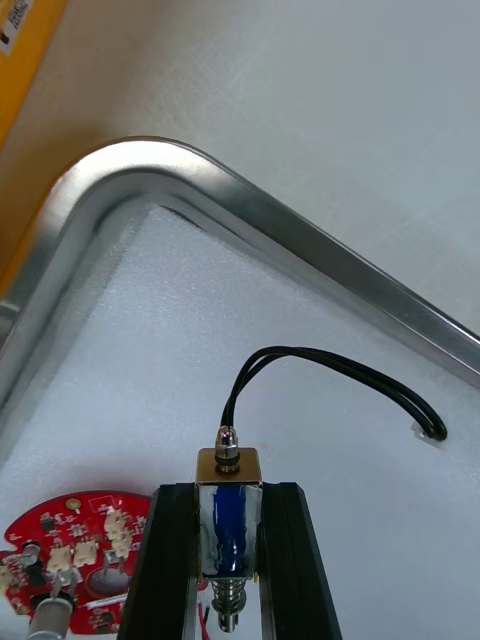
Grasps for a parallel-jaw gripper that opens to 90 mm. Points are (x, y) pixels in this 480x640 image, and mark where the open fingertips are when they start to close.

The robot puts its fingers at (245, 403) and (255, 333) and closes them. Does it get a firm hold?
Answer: Yes

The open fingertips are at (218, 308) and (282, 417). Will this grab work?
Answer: Yes

